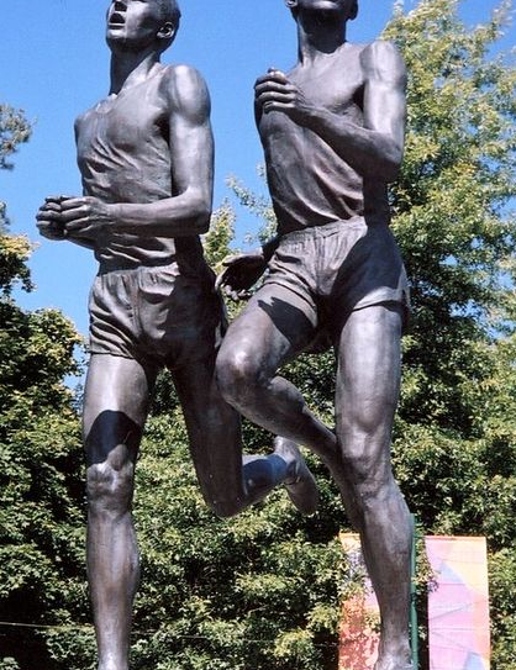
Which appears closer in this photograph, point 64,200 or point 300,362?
point 64,200

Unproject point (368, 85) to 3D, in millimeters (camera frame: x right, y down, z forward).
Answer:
(450, -1016, 5346)

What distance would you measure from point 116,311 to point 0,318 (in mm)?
22544

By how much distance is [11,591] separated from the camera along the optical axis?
2404cm

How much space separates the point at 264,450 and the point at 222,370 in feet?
59.9

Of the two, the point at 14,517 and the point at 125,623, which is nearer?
the point at 125,623

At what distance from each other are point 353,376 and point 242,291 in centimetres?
106

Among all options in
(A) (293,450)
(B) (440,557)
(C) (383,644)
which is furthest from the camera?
(B) (440,557)

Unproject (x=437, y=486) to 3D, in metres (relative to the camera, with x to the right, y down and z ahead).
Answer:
(3.11, 2.63, 22.82)

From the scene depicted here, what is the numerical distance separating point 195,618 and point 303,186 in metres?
18.3

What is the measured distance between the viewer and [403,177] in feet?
80.5

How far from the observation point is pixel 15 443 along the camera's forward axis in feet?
82.7

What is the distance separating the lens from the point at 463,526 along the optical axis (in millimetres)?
23450

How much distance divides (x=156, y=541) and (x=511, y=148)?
1041cm

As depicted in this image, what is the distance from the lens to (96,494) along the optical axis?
5136 mm

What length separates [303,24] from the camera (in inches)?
224

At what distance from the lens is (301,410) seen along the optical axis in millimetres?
5355

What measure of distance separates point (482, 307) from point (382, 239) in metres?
20.4

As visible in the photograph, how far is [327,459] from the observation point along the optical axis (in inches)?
213

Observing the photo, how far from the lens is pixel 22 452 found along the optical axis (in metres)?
25.1

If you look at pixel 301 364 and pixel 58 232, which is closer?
pixel 58 232

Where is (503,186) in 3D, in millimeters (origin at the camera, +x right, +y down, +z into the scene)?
(4634, -2802, 24866)

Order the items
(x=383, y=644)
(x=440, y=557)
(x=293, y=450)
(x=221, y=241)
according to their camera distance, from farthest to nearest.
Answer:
(x=221, y=241) > (x=440, y=557) > (x=293, y=450) > (x=383, y=644)
